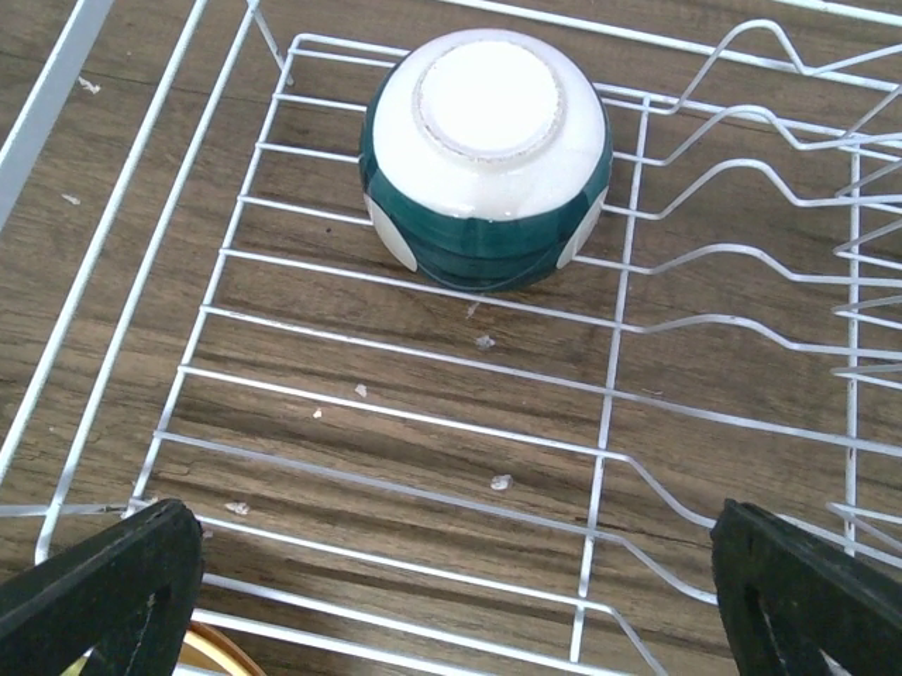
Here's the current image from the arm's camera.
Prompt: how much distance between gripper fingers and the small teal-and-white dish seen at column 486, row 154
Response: 15.1 cm

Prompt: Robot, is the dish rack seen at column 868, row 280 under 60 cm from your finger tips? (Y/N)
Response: Y

